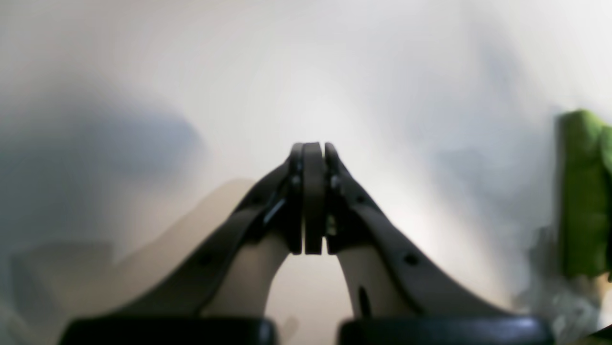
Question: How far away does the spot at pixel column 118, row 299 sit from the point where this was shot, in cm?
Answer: 14.5 cm

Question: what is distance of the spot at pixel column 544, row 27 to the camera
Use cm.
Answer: 23.6 cm

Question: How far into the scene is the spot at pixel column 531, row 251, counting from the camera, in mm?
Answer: 217 mm

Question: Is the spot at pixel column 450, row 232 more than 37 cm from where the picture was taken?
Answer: no

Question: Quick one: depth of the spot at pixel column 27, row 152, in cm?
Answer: 13.8 cm

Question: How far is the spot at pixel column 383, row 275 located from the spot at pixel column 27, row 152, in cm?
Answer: 19.1 cm

